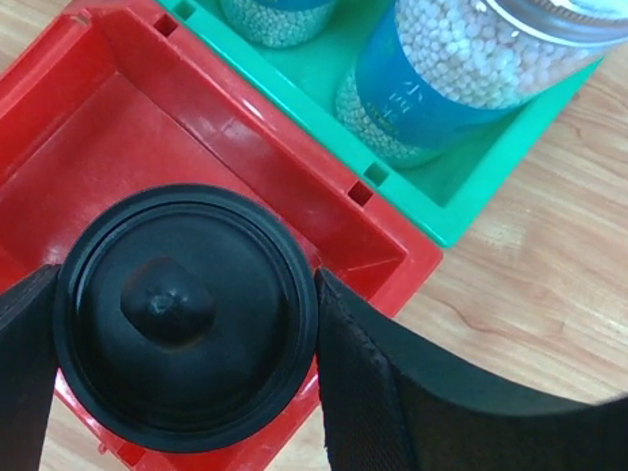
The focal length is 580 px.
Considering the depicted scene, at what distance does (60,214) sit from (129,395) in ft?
0.50

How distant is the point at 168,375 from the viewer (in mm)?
126

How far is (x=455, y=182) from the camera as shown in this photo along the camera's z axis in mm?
221

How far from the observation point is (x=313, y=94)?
0.933ft

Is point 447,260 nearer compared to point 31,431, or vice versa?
point 31,431

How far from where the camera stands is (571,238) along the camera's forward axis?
0.30m

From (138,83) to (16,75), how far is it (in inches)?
2.17

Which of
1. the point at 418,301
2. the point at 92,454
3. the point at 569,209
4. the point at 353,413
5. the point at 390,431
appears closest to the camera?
the point at 390,431

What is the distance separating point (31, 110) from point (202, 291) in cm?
16.1

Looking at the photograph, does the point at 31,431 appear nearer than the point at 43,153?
Yes

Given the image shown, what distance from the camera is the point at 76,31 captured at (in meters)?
0.22

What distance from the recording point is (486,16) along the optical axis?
0.16 m

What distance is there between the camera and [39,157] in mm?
252

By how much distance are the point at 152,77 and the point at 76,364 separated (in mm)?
147

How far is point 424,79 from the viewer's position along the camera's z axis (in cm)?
19.7

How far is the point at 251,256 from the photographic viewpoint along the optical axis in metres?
0.13

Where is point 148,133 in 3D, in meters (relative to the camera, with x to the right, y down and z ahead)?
(-0.078, -0.048, 0.264)

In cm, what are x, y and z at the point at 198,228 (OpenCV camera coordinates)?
(-2.7, -0.2, 13.1)

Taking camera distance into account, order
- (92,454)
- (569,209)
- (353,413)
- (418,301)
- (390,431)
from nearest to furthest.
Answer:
(390,431)
(353,413)
(92,454)
(418,301)
(569,209)

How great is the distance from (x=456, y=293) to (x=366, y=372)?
20.3cm

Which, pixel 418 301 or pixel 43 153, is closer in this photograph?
pixel 43 153

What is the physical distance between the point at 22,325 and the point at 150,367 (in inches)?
1.24

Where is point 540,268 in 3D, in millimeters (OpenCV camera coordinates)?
(105, 15, 299)
